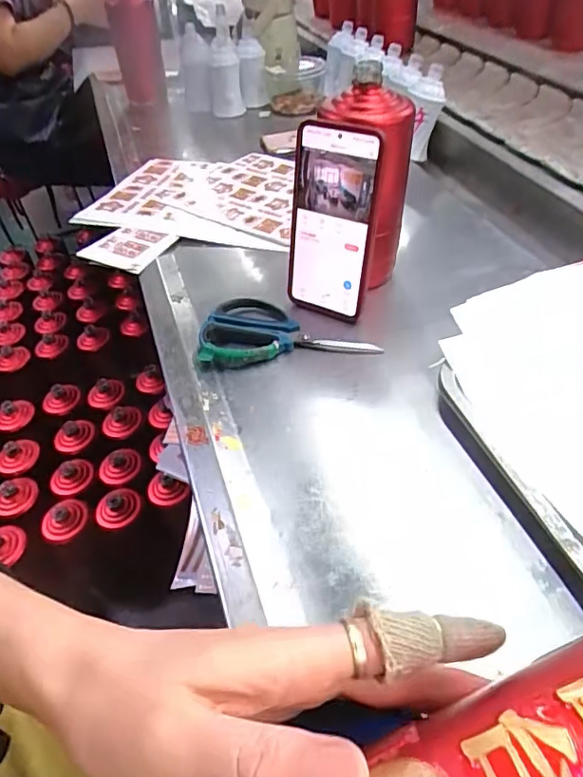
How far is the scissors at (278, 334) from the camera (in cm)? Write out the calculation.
Edge pixels: (199, 364), (377, 345)
Real span across the view ≈ 16.5 cm
Apparent span = √((377 − 199)² + (364 − 345)²) = 179 px
Focal length ≈ 540 px
Distance = focal length × real span / apparent span = 540 × 16.5 / 179 = 49.8 cm
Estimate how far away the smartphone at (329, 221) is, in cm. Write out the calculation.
Edge pixels: (342, 124), (320, 313)
Real span across the view ≈ 17.5 cm
Apparent span = √((342 − 320)² + (313 − 124)²) = 190 px
Distance = focal length × real span / apparent span = 540 × 17.5 / 190 = 49.7 cm
